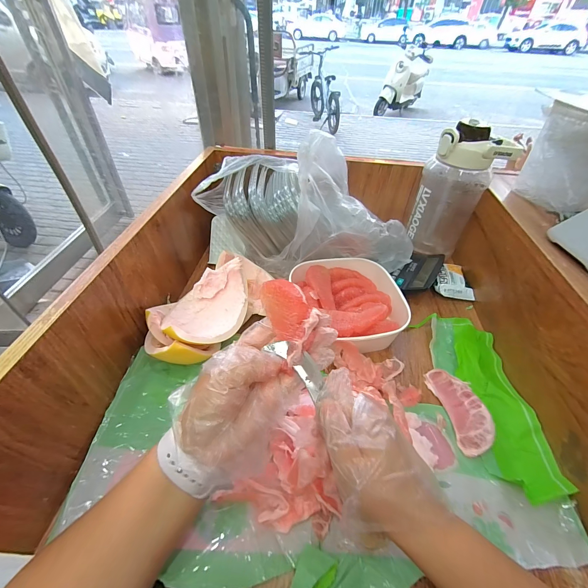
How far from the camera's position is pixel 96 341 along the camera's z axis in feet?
0.97

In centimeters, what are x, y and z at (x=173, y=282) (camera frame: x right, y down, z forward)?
(-19.4, -1.9, 45.5)

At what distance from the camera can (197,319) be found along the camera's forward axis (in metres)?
0.39

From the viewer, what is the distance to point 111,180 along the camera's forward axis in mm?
2129

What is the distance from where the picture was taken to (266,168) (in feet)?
1.63

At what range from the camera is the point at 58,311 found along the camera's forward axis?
0.829 ft

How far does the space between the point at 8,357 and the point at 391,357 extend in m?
0.41

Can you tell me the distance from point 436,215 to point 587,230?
227 millimetres

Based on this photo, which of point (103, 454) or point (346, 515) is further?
point (103, 454)

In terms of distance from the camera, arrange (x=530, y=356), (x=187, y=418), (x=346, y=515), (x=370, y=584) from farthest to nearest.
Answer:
1. (x=530, y=356)
2. (x=370, y=584)
3. (x=187, y=418)
4. (x=346, y=515)

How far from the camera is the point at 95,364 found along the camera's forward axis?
30.1 centimetres

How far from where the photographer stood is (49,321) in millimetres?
245

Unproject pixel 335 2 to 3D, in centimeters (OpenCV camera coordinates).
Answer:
(8.5, -60.0, 58.3)

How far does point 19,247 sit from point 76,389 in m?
2.54

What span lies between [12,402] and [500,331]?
563 mm

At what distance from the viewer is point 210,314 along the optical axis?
1.317ft

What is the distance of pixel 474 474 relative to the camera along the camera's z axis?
30.7 centimetres

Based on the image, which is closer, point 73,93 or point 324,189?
point 324,189

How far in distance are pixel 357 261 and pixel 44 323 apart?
412mm

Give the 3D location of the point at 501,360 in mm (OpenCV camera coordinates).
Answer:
(298, 96, 406)

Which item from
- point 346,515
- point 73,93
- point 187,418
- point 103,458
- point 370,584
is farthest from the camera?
point 73,93

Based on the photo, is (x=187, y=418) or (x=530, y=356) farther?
(x=530, y=356)

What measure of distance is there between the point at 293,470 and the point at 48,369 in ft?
0.75
